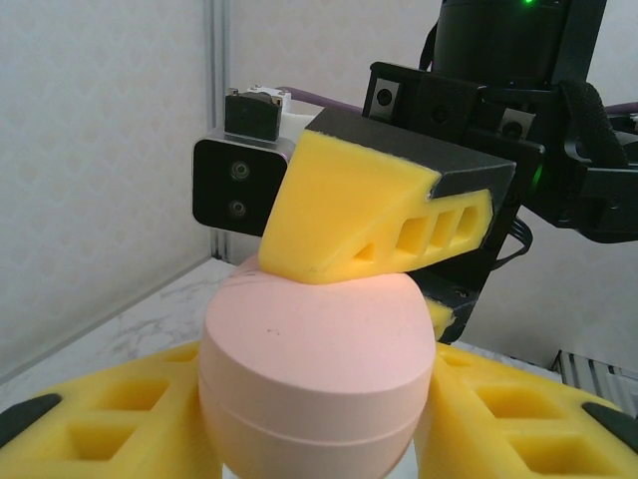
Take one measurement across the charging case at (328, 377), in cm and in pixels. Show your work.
Real span ≈ 4.1 cm
Endpoints: (199, 363), (429, 388)
Span in pixels = √((429 - 199)² + (388 - 363)²) = 231 px
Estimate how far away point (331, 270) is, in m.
0.077
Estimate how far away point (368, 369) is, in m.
0.061
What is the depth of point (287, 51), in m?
0.705
